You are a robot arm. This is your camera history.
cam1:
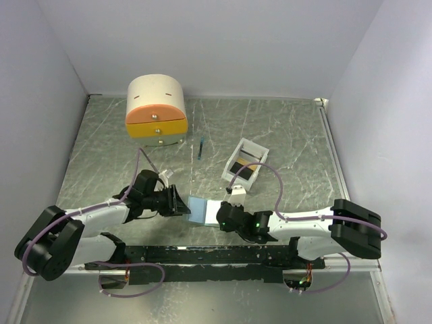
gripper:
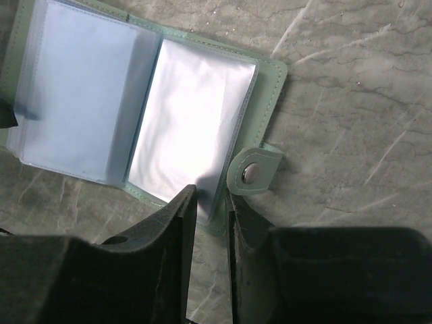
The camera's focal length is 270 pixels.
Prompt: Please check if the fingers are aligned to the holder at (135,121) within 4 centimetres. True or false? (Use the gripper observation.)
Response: False.

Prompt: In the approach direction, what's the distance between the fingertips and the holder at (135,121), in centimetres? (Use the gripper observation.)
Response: 3.6 centimetres.

